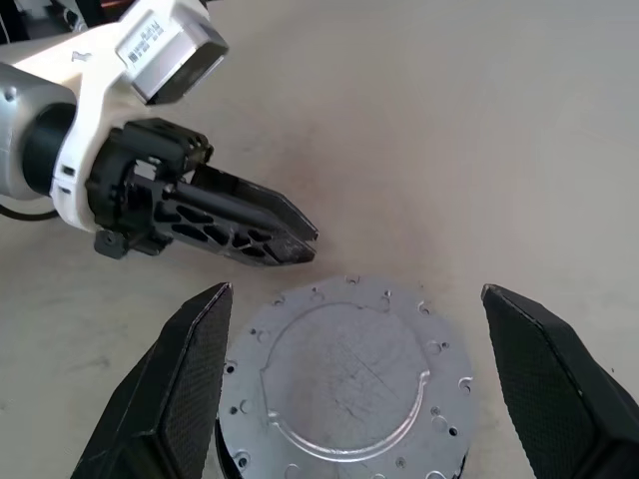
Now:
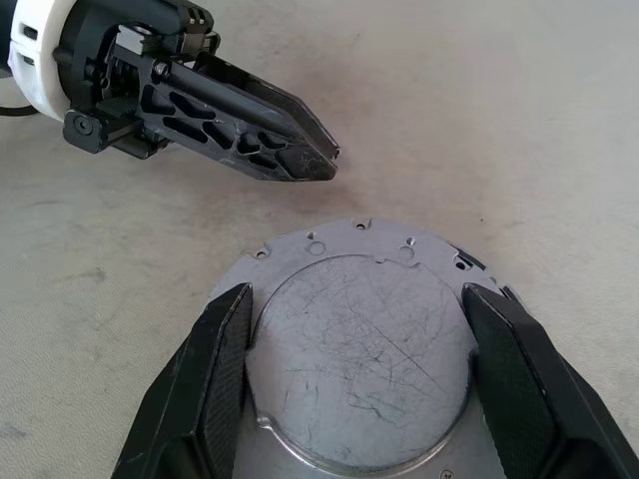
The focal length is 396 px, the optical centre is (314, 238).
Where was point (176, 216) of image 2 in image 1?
[171, 301]
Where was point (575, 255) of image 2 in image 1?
hidden
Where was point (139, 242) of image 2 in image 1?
[139, 329]
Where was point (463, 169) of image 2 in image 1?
[419, 239]
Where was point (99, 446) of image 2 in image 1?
out of view
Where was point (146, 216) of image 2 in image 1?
[143, 303]
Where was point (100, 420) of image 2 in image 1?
out of view
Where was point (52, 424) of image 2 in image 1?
out of view
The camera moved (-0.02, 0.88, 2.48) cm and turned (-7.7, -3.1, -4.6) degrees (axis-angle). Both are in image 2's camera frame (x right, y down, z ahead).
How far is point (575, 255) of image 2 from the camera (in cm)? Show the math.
Same point in image 1: hidden, so can't triangulate
Estimated depth ≈ 14.3 cm
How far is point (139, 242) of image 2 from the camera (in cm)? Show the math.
Same point in image 1: (139, 329)
Lens distortion: small
With the camera's turn undone = (139, 329) rotated by (7.7, 3.1, 4.6) degrees = (163, 260)
Disparity in x = 163 − 139 = 24 px
Pixels from centre = 163 − 314 = -151 px
Depth = (focal length × move right − pixels from centre × move ahead) / disparity = (396 × (-0.02) − (-151) × 2.48) / 24 = (-7.92 − (-374.48)) / 24 = 366.56 / 24 = 15.3 cm
